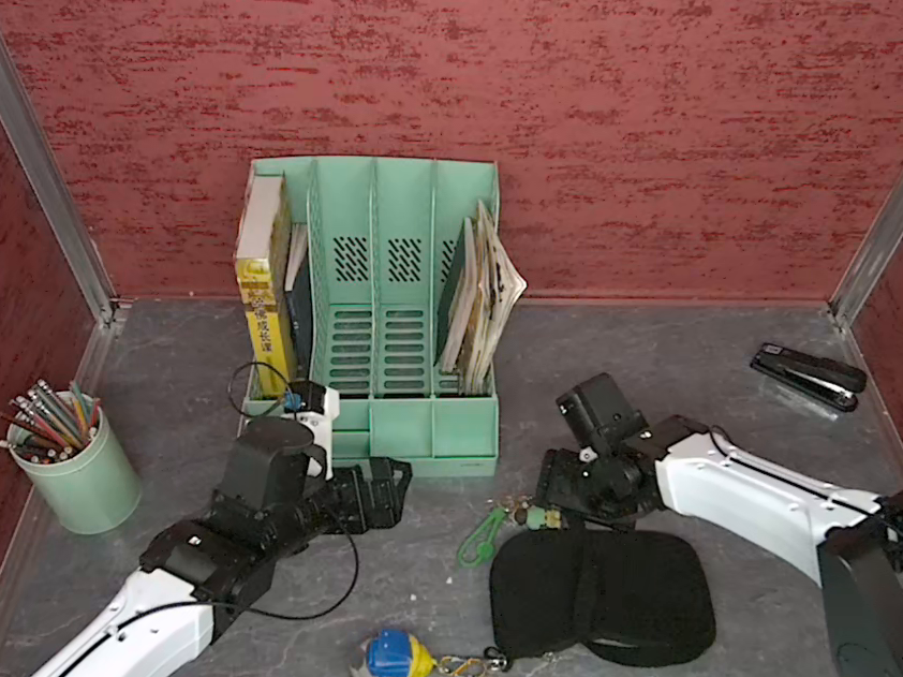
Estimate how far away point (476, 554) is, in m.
0.958
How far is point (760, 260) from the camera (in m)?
1.212
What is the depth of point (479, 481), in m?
1.026
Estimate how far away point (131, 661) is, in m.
0.499
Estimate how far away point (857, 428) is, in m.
1.091
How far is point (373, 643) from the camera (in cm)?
82.1
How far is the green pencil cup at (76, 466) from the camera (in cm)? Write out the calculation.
True span ≈ 11.9 cm
Edges: (34, 491), (117, 441)
Span in pixels = √((117 − 34)² + (491 − 441)²) = 97 px
Focal length ≈ 780 px
Depth = focal length × true span / span in pixels = 780 × 11.9 / 97 = 95.7 cm
